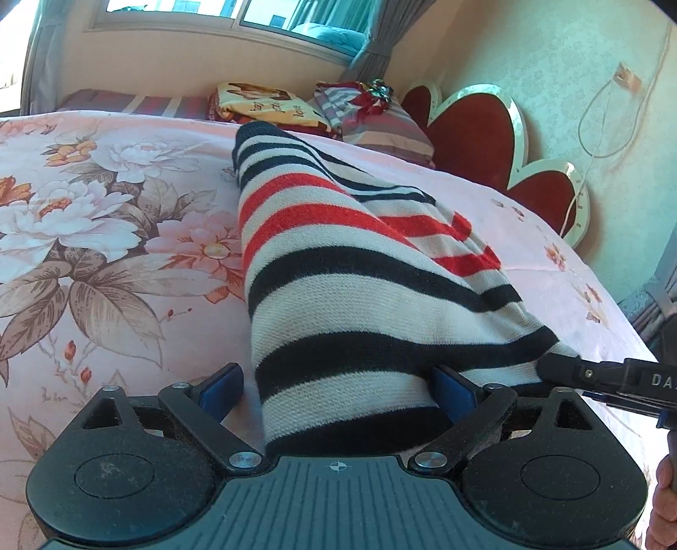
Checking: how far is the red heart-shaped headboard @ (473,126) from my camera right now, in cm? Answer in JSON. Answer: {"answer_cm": 130.0}
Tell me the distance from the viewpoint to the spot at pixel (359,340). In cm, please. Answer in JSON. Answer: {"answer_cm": 11.9}
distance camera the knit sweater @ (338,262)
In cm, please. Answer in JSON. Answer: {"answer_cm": 13.5}
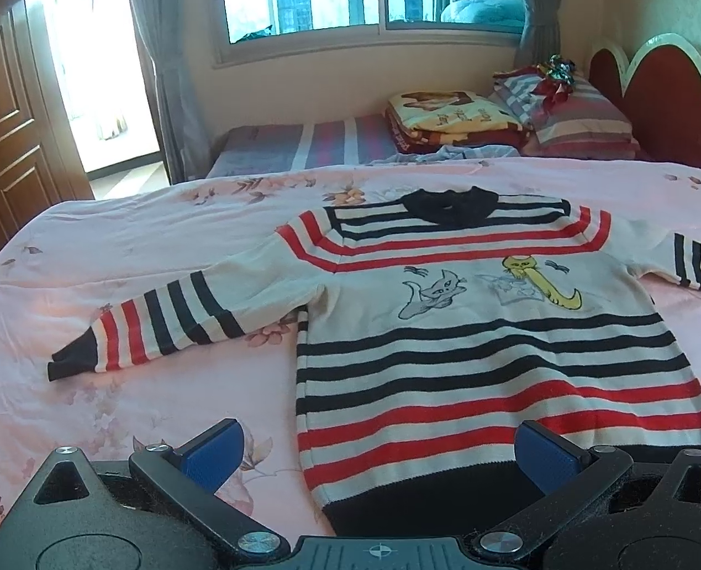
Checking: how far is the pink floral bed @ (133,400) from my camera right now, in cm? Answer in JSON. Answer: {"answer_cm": 39.2}
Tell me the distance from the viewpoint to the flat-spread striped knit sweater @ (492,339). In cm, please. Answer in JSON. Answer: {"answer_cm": 40.4}
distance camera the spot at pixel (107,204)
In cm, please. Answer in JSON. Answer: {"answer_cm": 79.3}
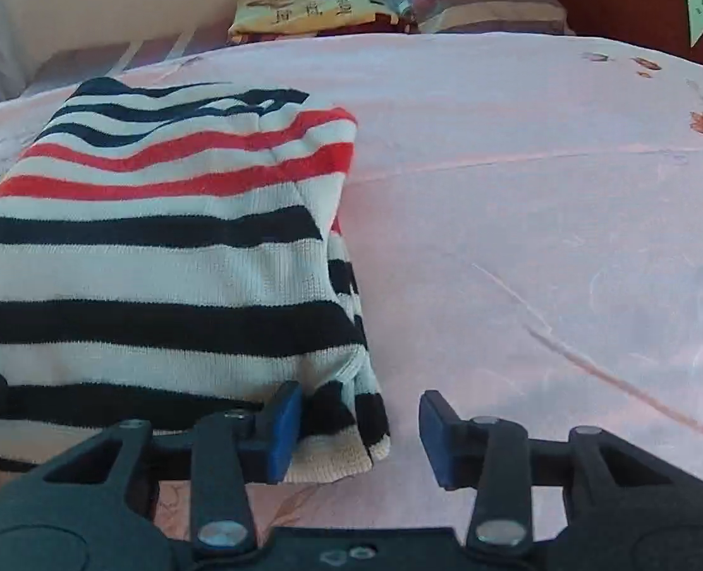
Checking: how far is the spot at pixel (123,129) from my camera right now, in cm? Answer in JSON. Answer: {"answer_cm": 26.6}
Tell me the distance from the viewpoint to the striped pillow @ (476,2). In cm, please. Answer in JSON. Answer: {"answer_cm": 104.9}
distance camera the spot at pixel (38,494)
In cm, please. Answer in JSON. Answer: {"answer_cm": 5.7}
